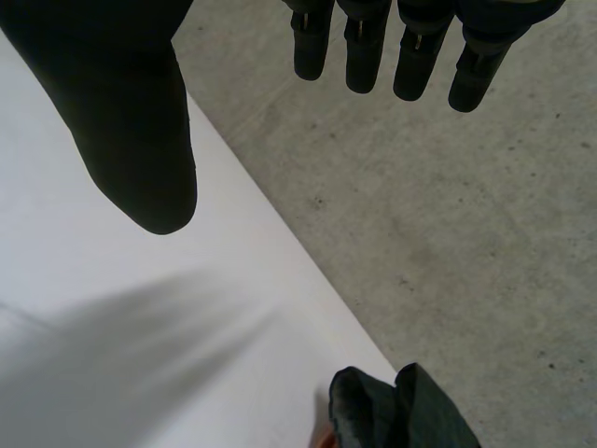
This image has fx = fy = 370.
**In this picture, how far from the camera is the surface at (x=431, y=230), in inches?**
24.0

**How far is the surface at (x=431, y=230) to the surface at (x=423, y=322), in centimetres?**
15.8

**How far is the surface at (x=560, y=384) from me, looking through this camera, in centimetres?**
56.2

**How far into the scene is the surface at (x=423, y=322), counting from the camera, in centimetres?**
62.2

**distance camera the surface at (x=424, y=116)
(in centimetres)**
60.4

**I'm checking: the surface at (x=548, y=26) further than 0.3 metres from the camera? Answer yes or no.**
Yes.

